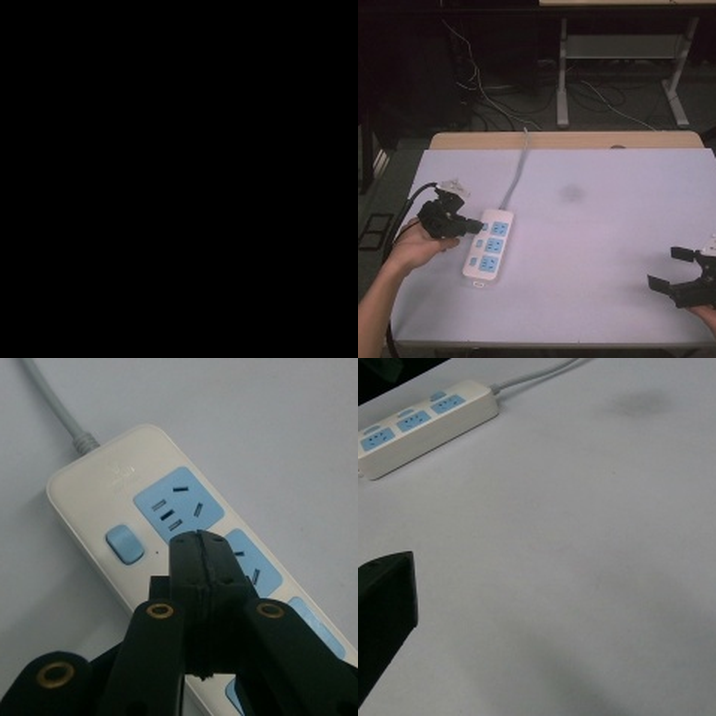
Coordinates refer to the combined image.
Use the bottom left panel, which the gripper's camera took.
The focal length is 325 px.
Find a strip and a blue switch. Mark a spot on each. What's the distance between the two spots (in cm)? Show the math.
Strip: at (111, 485), depth ≈ 15.9 cm
Blue switch: at (121, 543), depth ≈ 15.0 cm
Offset across the image ≈ 2.9 cm
Depth offset = 15.9 − 15.0 = 0.9 cm
Distance = √(offset across the image² + depth offset²) = √(2.9² + 0.9²) = 3.0 cm
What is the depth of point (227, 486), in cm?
20.1
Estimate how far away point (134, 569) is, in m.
0.149
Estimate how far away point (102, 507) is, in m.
0.155
